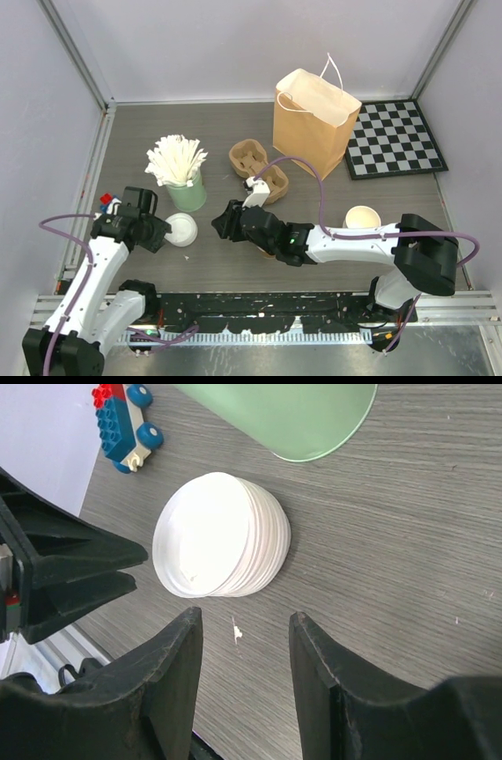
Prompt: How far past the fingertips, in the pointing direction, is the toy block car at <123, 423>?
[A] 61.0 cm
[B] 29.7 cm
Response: B

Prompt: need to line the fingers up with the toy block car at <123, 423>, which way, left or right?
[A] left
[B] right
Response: A

